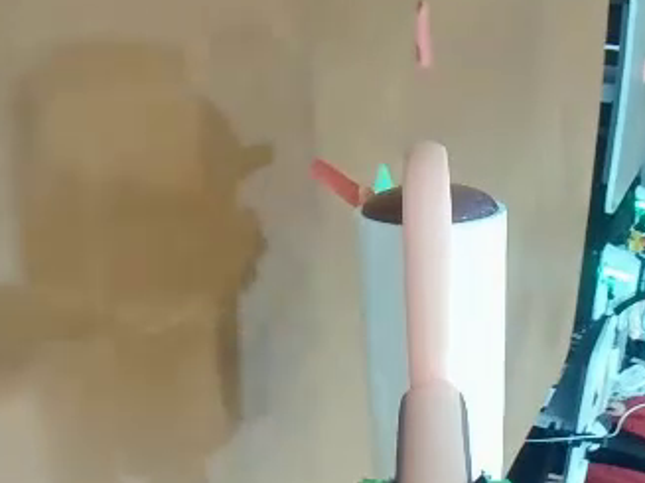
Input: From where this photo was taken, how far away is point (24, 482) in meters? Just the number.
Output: 0.157
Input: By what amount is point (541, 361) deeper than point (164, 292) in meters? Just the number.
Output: 0.551
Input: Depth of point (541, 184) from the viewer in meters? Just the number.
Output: 0.593
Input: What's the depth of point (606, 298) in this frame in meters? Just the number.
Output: 1.832
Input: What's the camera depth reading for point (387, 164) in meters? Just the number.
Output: 0.316
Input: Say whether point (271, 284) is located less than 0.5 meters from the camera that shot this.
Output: Yes
